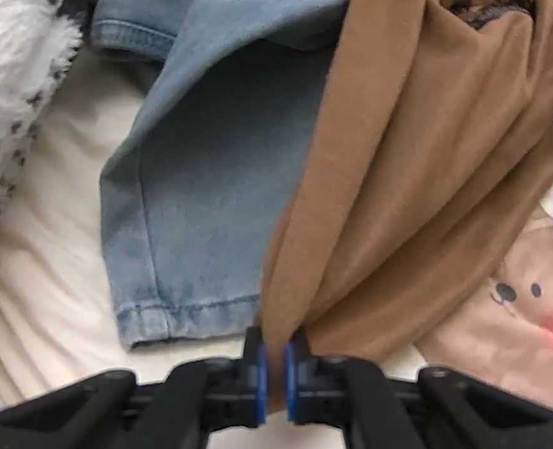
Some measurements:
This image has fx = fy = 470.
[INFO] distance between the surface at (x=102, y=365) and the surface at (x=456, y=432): 0.16 m
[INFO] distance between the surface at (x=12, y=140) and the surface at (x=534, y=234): 0.31 m
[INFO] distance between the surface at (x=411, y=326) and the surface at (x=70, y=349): 0.15 m
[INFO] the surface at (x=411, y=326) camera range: 0.21 m
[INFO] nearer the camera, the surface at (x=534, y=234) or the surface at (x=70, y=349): The surface at (x=70, y=349)
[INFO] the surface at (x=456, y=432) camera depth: 0.07 m
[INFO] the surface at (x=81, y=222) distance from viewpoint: 0.20 m
